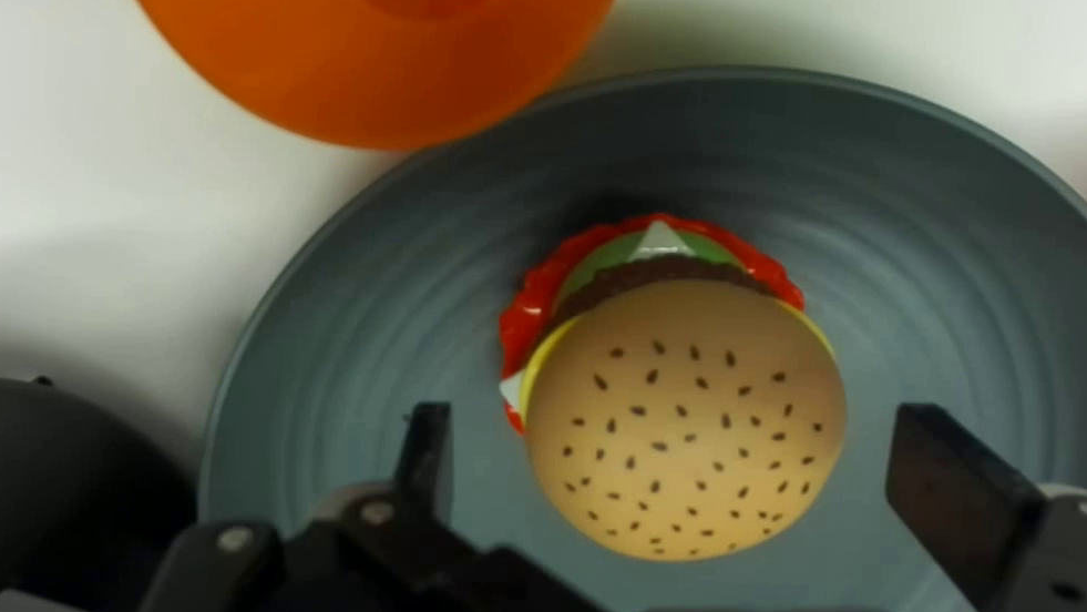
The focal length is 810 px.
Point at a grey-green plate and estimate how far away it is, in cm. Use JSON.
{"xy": [953, 259], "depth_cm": 20.6}
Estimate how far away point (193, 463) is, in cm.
24.6
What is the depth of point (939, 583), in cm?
25.1
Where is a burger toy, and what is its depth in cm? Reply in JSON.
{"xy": [672, 381], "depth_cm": 15.8}
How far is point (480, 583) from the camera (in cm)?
9.3
